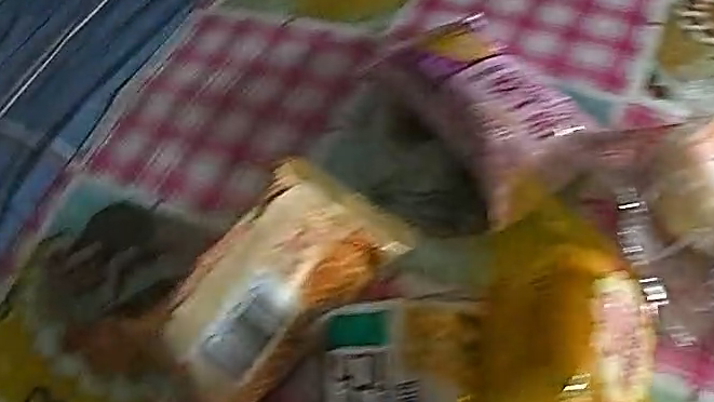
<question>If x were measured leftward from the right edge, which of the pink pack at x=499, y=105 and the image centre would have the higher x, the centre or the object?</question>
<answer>The centre</answer>
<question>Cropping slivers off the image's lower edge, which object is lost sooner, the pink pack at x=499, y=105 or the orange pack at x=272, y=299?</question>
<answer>The orange pack</answer>
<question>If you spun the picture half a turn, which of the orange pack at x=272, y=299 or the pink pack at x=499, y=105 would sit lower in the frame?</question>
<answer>The pink pack</answer>
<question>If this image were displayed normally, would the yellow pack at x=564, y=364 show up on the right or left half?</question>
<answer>Right</answer>
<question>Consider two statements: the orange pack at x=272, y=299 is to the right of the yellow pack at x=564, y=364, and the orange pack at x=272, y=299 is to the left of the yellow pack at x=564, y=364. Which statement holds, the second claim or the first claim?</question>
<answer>The second claim</answer>
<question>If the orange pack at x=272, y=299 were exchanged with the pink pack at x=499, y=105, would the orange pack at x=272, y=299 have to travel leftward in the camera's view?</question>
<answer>No</answer>
